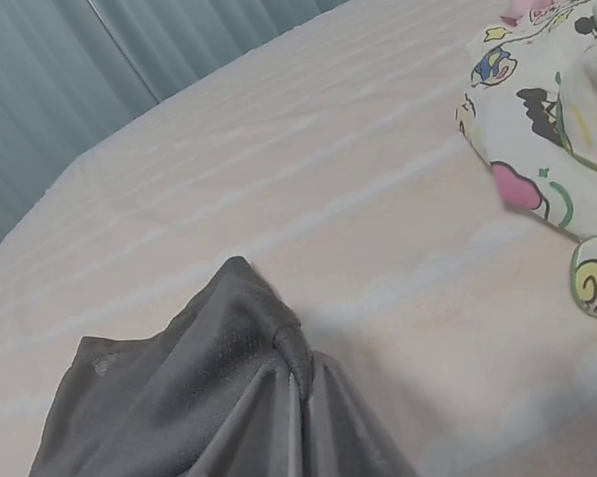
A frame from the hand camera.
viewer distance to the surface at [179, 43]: 1180 mm
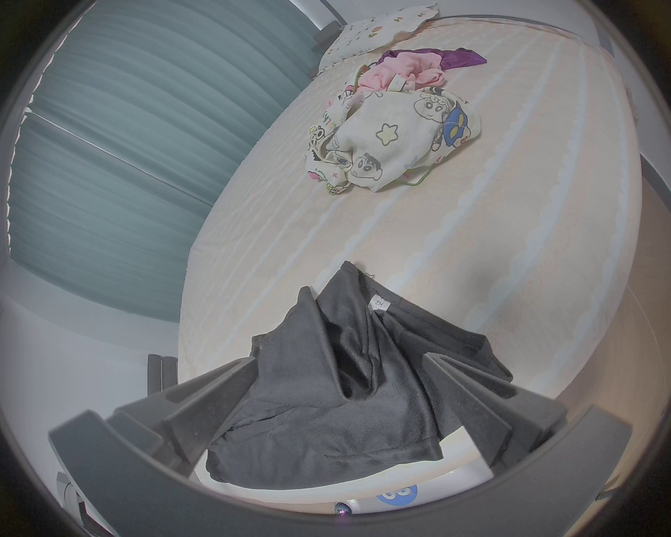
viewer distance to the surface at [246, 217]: 494 mm
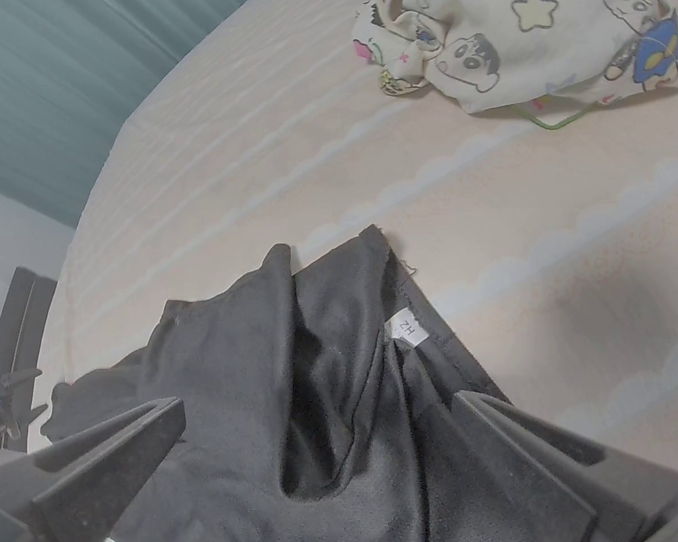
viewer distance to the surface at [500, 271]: 138 mm
